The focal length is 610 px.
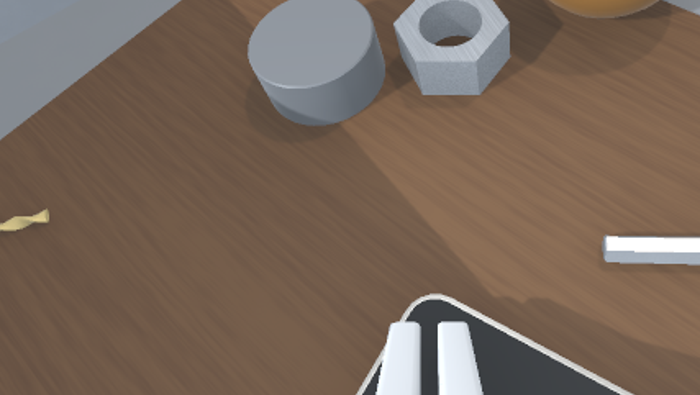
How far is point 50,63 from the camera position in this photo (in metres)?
0.30

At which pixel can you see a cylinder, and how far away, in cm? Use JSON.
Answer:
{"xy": [318, 58], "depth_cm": 22.4}

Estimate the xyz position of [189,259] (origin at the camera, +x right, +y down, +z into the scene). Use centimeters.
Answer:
(-5.4, 2.0, 22.7)

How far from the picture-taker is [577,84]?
22.1 cm

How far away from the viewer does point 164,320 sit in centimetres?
21.8

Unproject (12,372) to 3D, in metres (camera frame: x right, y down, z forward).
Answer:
(-0.108, 0.055, 0.223)

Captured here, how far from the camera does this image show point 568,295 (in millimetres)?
187

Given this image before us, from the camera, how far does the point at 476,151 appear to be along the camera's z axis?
0.22 metres

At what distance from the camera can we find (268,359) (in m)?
0.20

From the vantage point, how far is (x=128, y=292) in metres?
0.23

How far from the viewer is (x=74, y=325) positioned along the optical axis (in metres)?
0.23

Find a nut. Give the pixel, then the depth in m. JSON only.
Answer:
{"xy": [453, 20], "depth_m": 0.238}
